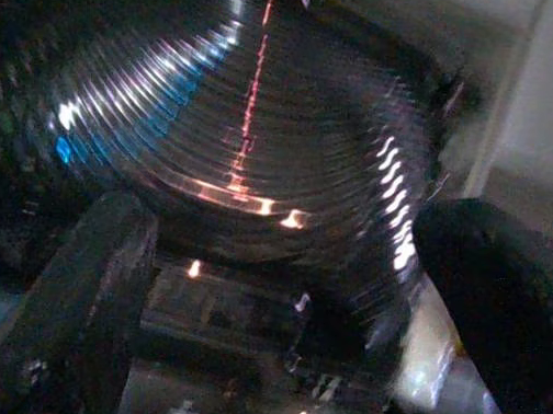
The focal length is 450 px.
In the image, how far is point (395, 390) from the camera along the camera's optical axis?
0.444 metres

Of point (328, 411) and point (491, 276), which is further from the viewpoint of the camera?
point (328, 411)

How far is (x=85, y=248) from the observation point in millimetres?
72

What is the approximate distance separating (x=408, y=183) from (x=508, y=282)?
44.4 cm

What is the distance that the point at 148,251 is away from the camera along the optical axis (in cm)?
9.3

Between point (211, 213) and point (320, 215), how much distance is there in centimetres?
11.6

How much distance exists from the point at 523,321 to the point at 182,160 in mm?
413

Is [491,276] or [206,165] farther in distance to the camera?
[206,165]

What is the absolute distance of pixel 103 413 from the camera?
0.073m

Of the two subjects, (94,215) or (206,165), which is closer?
(94,215)

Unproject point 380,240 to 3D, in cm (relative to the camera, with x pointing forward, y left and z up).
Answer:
(48.1, -11.0, -3.5)

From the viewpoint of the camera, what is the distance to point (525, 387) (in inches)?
2.86

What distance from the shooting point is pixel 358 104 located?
50.5 centimetres

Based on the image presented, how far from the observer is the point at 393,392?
0.441 m

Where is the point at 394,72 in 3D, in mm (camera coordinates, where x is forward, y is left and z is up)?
(510, -135, 155)

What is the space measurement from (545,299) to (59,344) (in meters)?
0.070

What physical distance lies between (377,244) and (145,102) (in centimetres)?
28.7

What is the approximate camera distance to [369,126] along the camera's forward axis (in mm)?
502

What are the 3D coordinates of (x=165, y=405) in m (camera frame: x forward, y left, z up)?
(0.365, 0.092, -0.164)

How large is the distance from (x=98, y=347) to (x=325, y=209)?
16.34 inches

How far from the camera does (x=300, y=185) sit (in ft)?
1.574
